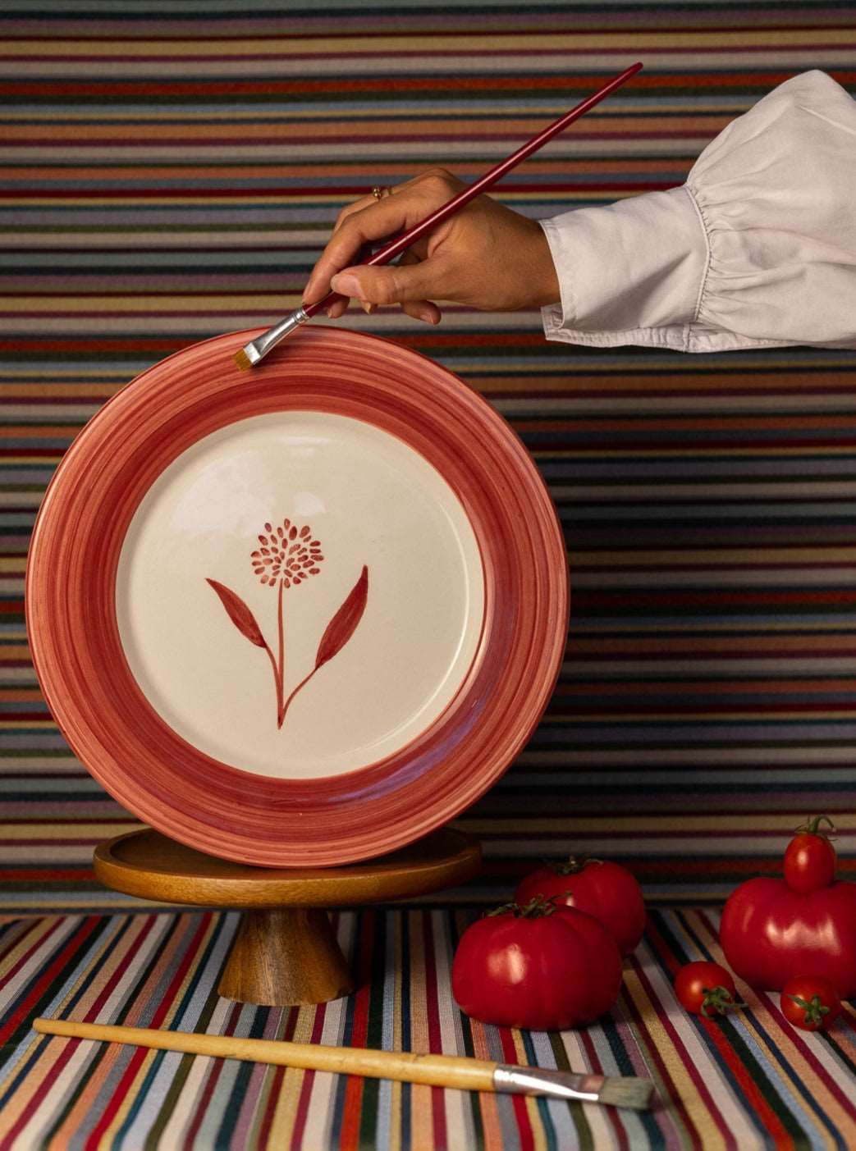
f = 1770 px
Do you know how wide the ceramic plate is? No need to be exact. Approx. 28 centimetres
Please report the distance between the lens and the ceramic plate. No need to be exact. Approx. 91 centimetres
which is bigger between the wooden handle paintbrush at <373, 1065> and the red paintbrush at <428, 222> The wooden handle paintbrush
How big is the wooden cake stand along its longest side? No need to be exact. Approx. 19 centimetres
